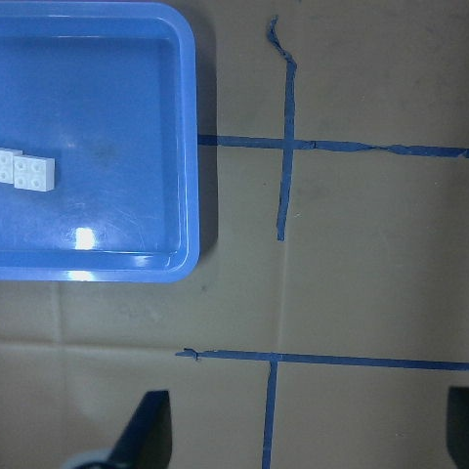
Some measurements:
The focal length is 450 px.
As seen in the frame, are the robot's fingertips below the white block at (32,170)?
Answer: Yes
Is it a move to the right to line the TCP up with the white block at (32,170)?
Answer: No
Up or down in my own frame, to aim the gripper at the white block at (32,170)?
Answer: Up
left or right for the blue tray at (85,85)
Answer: Left
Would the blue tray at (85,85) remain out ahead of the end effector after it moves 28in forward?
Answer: No
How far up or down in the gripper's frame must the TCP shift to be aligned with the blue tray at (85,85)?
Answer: Up 17.2cm
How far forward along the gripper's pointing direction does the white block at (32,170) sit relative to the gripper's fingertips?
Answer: 30.1cm
